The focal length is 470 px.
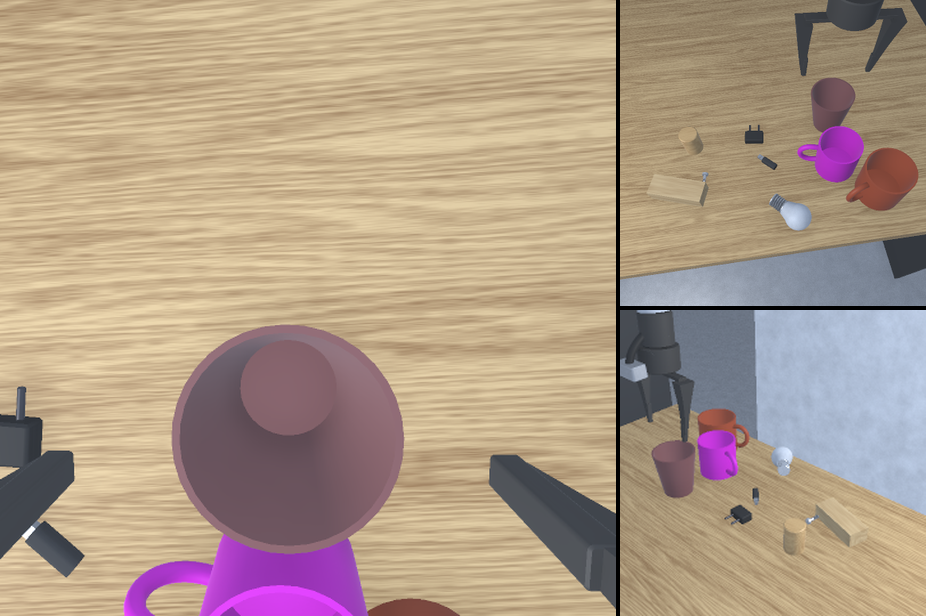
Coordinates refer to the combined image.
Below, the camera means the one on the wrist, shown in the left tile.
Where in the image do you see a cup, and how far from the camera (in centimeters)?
[287, 438], 25.3 centimeters

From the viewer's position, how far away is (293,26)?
0.251 metres

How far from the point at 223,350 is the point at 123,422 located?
12.8cm

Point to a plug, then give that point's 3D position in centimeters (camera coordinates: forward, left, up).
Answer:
(1, 435), at (23.8, 16.5, -6.8)

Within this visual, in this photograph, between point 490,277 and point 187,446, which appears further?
point 490,277

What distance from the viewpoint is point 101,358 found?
0.836 feet

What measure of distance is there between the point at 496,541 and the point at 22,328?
0.291m

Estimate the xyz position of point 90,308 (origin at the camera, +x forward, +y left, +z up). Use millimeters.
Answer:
(253, 122, 0)

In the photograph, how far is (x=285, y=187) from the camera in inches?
10.01

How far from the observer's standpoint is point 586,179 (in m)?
0.260

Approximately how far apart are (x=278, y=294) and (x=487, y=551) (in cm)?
18.5

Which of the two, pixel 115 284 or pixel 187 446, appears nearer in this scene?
pixel 187 446

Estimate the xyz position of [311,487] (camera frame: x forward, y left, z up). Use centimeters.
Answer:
(20.4, -0.1, -7.9)

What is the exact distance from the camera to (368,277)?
0.258 m

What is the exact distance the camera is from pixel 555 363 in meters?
0.264

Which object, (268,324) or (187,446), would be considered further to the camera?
(268,324)

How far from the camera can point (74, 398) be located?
0.838 feet

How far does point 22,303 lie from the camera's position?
0.252 meters

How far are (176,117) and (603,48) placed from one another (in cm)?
23.0
